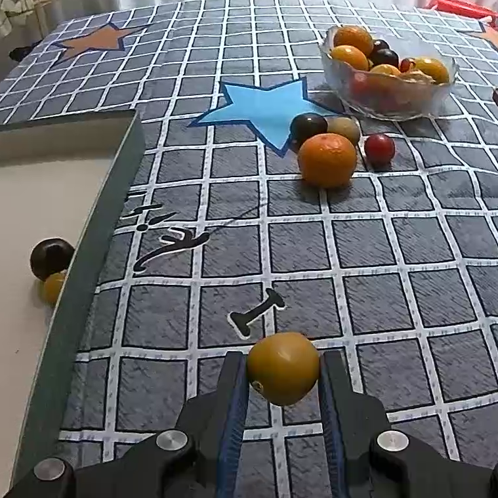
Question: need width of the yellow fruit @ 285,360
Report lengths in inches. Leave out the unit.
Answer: 0.8

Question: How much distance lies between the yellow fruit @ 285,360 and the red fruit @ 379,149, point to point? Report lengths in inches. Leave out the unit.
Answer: 8.3

